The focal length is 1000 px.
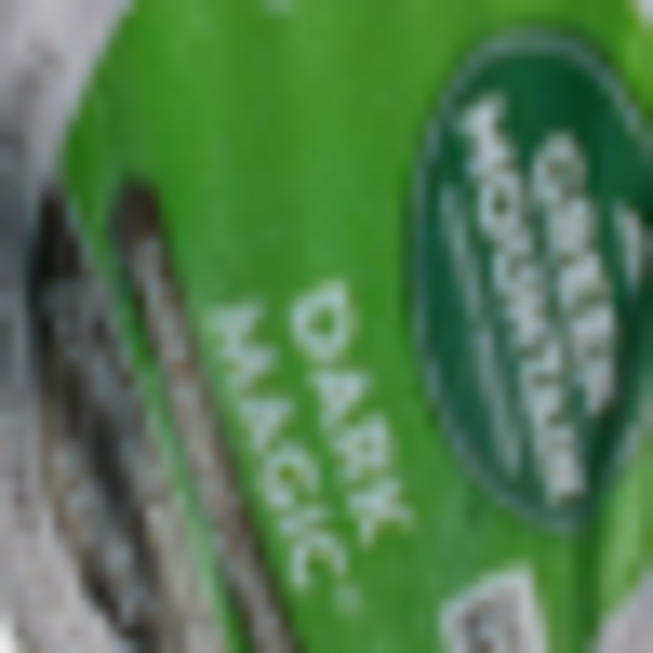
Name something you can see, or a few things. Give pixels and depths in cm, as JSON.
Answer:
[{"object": "kcup", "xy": [326, 326], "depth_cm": 10.7}]

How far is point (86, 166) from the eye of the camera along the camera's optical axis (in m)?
0.11

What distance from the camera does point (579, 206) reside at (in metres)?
0.10

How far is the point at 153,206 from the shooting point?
0.11 m

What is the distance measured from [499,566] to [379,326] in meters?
0.03

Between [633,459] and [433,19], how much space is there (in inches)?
2.04

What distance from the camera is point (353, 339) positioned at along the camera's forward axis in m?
0.11

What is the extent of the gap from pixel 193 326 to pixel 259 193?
1.7cm

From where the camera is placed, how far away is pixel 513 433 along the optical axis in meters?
0.11

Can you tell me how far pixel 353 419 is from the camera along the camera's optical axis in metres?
0.11

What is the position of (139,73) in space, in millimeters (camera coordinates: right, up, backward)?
(-20, 27, -104)

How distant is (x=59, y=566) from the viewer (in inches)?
4.77

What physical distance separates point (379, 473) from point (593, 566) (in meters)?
0.03

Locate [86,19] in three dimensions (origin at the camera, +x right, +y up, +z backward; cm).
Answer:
(-2.6, 3.3, -10.3)

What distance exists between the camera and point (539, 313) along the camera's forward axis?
0.343 ft
